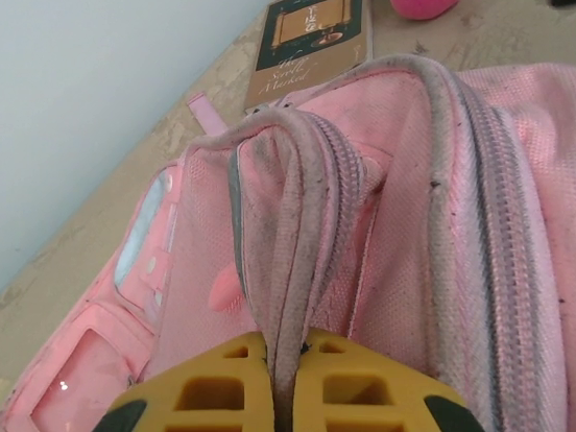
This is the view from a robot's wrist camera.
What is the distance between the surface at (95,98) and the student bag seen at (489,213), measured point to point (millimetres)? Roughly is fine. Digits only.
=> 545
How far is the student bag seen at (489,213) from me, looking through this camera (millimetres)? Roughly is fine. Digits only.
=> 91
Can you tell how far the surface at (159,31) is from the camera (millimetres)? Roughly is fine. Digits only.
=> 545
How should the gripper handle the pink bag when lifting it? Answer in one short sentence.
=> Keep a firm grip on the fabric and lift slowly so it doesn't slip out.
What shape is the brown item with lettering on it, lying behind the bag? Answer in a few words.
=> Flat and rectangular
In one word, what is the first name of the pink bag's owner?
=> Unknown
which is deeper the surface at (14,351) or the surface at (95,98)
=> surface at (95,98)
